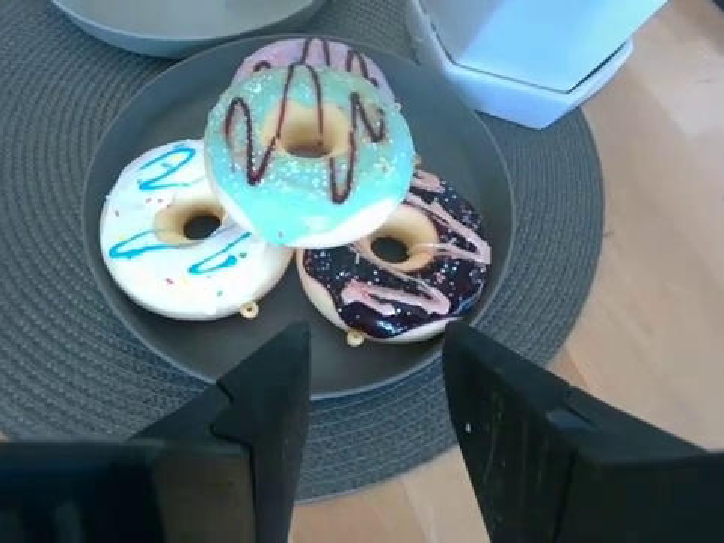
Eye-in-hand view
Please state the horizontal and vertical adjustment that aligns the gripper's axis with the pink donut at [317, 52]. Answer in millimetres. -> 21 millimetres to the left, then 74 millimetres up
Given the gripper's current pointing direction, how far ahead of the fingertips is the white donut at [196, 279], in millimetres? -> 83 millimetres
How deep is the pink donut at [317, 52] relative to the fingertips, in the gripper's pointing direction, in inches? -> 7.0 inches
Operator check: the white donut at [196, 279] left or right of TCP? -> Left
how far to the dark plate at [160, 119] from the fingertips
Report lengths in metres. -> 0.199 metres
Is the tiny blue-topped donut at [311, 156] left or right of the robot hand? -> Left
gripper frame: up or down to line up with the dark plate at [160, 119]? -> Up
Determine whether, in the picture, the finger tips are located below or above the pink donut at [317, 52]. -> Below
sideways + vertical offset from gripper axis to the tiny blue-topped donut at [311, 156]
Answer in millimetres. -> 21 millimetres to the left, then 31 millimetres up
